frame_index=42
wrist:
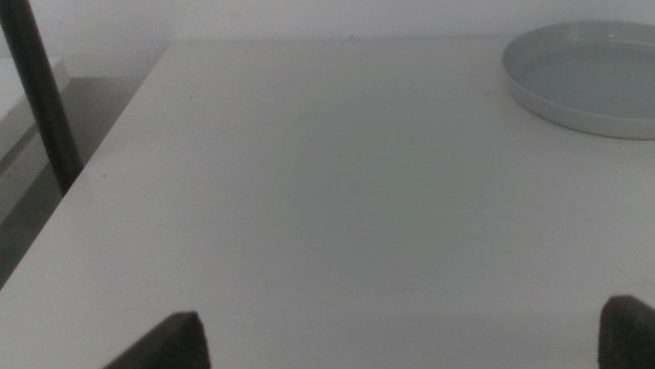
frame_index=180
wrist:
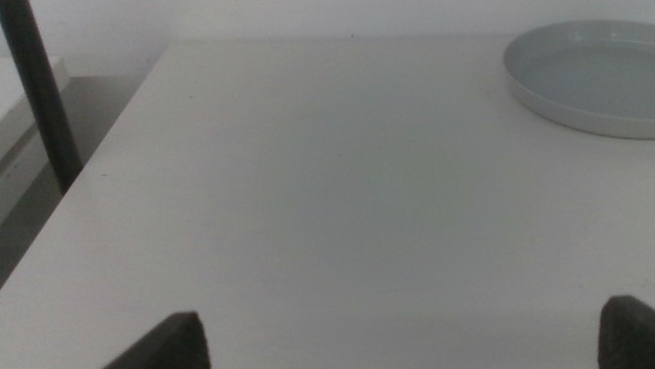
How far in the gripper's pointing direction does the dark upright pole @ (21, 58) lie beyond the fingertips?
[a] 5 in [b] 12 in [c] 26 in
[b]
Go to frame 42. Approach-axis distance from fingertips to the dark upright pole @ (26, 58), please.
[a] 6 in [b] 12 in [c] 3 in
[b]
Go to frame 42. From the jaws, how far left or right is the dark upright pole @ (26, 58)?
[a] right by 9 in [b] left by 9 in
[b]
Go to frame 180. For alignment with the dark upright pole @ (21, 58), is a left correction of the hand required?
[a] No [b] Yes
[b]
